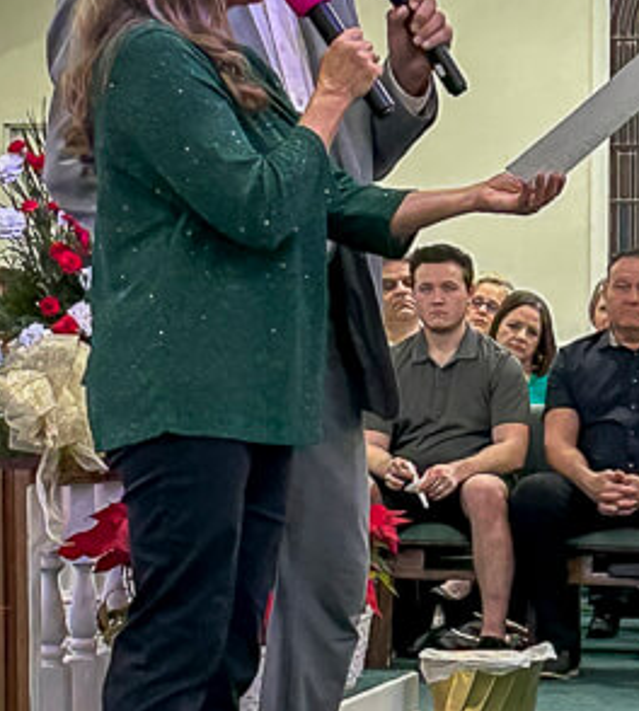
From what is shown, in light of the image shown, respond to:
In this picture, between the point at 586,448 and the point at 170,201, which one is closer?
the point at 170,201

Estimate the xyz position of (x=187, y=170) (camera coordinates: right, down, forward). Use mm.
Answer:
(-142, -200, 2467)

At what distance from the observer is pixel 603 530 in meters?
6.19

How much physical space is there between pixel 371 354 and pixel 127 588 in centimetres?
172

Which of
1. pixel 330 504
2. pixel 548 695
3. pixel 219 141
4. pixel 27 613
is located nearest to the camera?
pixel 219 141

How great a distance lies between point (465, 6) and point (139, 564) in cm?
856

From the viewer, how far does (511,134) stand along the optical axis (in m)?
10.9

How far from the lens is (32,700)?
420 cm

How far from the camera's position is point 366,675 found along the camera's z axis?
5.80m

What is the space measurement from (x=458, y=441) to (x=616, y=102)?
12.6 feet

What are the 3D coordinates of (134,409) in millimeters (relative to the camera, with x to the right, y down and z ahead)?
(-203, 60, 2523)

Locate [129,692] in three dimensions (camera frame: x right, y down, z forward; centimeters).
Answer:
(-21, 37, 254)

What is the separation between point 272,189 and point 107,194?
0.23 m

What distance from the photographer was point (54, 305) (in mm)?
4509

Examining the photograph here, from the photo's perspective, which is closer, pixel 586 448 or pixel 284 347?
pixel 284 347

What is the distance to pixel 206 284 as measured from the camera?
2.53 meters

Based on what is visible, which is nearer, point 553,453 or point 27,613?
point 27,613

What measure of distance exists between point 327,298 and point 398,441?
3696 millimetres

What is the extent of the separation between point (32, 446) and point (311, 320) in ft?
5.67

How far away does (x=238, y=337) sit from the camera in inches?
99.7

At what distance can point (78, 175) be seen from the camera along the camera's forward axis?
2.82m

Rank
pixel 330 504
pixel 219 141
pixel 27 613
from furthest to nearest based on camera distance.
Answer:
pixel 27 613
pixel 330 504
pixel 219 141

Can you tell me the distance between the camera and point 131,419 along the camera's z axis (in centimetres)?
252
